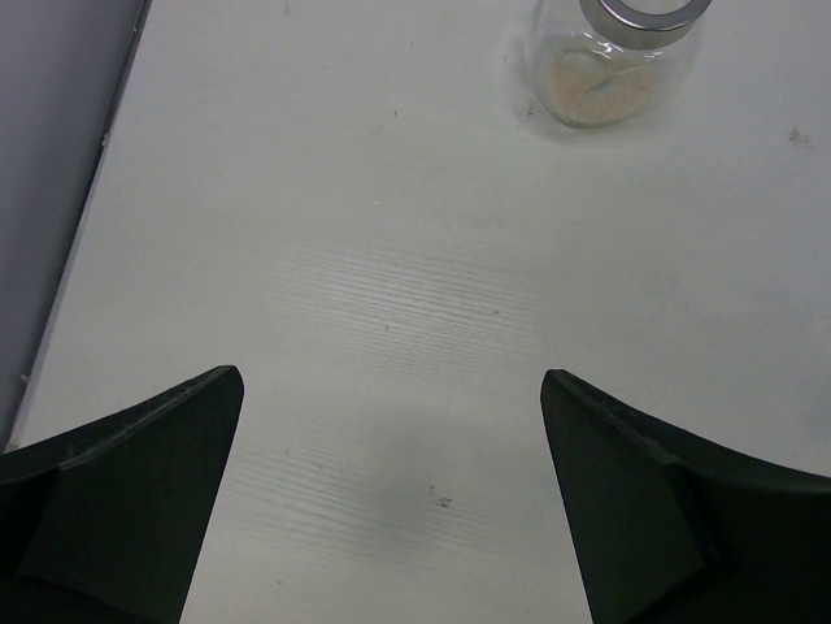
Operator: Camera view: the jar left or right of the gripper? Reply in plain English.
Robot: The answer is right.
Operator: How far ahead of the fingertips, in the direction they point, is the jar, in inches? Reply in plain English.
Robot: 8.3 inches in the pointing direction.
